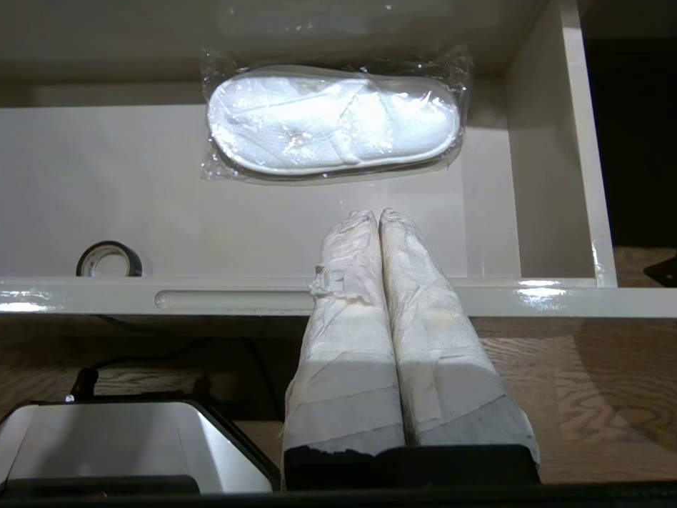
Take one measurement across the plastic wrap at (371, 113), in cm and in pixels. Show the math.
True size ≈ 28.5 cm
Endpoints: (207, 117), (466, 112)
Size in pixels = √((466 − 207)² + (117 − 112)²) = 259 px
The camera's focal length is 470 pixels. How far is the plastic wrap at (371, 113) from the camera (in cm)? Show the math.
Depth = focal length × true size / size in pixels = 470 × 28.5 / 259 = 51.7 cm
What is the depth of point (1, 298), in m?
0.288
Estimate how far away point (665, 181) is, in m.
0.929
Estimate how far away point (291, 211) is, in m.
0.514
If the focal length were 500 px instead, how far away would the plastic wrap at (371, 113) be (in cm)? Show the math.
Depth = focal length × true size / size in pixels = 500 × 28.5 / 259 = 55.0 cm
